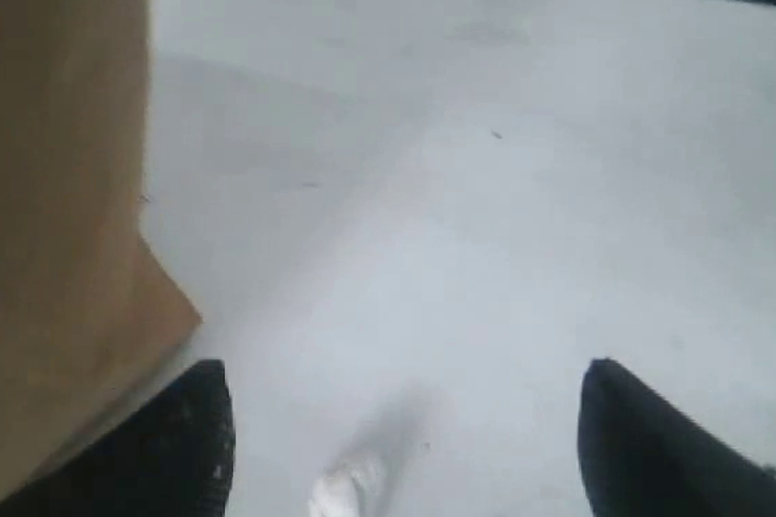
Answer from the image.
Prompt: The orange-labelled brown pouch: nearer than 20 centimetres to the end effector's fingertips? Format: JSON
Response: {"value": true}

